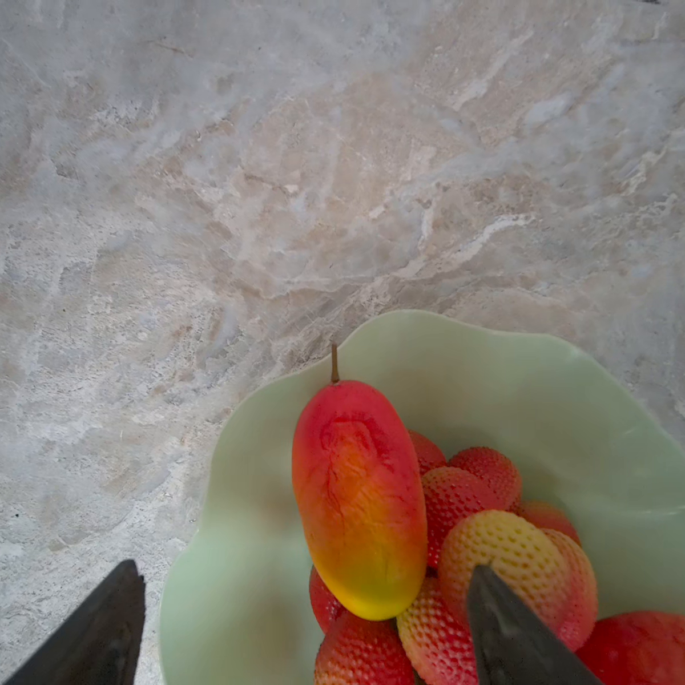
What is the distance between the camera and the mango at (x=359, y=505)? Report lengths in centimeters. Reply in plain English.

The mango at (x=359, y=505) is at a depth of 12.2 centimeters.

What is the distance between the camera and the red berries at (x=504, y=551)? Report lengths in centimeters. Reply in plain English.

The red berries at (x=504, y=551) is at a depth of 11.8 centimeters.

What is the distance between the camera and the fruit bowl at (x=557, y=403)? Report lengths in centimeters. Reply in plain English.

The fruit bowl at (x=557, y=403) is at a depth of 17.1 centimeters.

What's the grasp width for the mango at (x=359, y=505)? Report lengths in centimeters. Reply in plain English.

The mango at (x=359, y=505) is roughly 4.3 centimeters across.

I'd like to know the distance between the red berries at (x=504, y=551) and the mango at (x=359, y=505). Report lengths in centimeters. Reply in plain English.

distance from the red berries at (x=504, y=551) to the mango at (x=359, y=505) is roughly 4.6 centimeters

